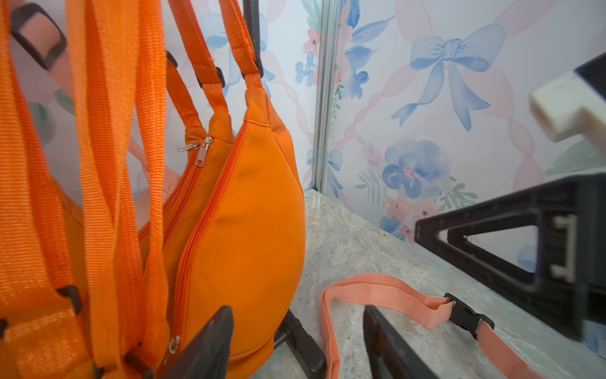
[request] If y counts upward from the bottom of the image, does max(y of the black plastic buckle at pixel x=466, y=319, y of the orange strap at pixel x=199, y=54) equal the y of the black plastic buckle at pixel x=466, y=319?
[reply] No
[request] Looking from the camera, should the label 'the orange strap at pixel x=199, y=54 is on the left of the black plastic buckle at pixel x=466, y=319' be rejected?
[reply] No
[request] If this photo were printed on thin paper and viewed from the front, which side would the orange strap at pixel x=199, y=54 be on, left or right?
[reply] Left
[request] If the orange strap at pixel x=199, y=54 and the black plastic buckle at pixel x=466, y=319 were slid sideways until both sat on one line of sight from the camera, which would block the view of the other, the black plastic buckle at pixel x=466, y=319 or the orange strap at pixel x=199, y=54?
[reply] The orange strap
